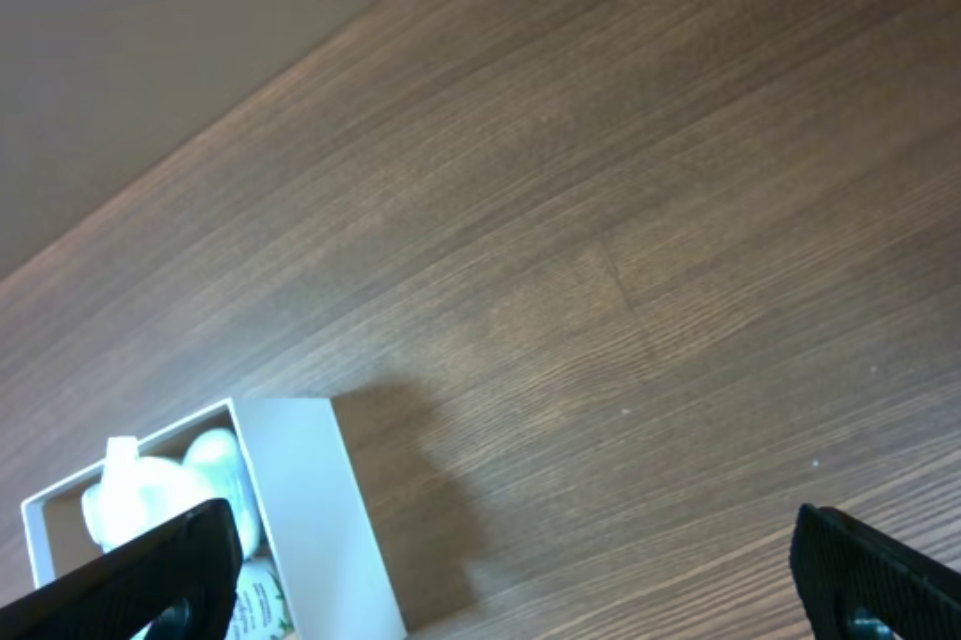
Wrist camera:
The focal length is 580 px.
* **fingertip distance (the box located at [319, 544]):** 324 mm
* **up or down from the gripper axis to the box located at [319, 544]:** down
